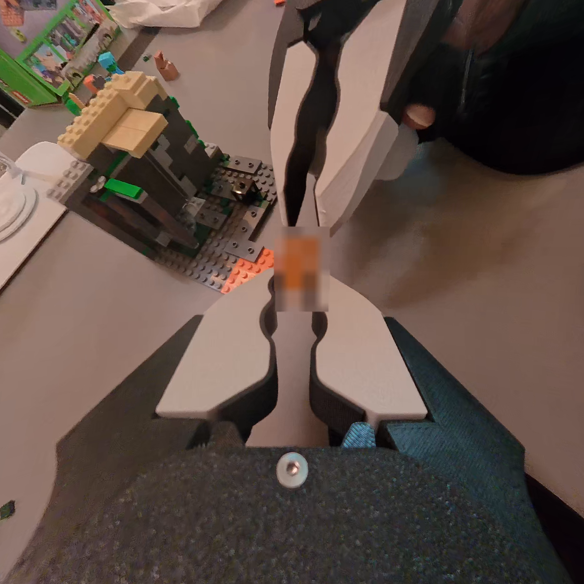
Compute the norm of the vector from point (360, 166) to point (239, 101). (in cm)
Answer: 26.6 cm
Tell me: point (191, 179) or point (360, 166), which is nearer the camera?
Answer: point (360, 166)
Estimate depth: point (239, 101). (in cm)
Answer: 29.9 cm
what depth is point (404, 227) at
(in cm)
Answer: 19.2 cm
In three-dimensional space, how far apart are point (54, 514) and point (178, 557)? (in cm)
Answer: 2.6 cm
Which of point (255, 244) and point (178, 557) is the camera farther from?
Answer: point (255, 244)
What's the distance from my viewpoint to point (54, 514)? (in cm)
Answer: 4.7 cm
